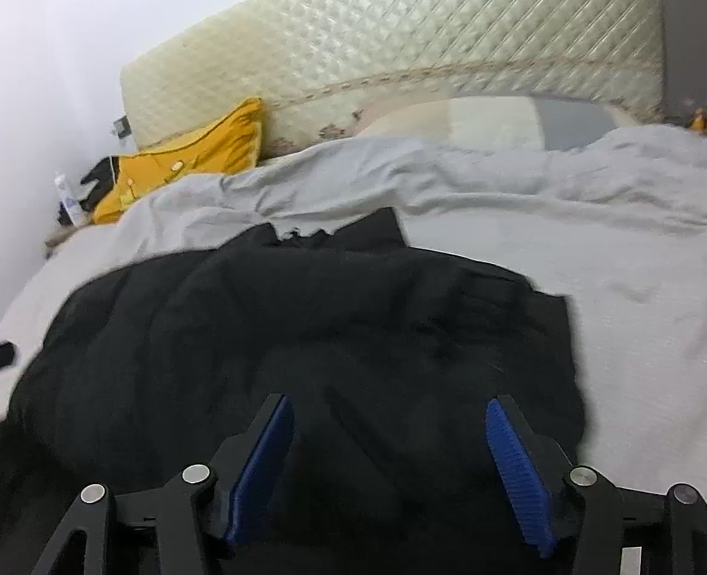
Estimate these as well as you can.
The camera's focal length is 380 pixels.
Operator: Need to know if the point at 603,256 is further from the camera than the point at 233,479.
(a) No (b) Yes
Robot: b
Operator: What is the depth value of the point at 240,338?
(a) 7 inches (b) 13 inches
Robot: a
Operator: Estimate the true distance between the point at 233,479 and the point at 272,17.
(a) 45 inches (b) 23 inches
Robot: a
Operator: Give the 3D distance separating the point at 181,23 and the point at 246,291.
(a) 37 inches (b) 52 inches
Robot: b
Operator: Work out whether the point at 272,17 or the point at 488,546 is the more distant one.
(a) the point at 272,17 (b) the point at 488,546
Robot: a
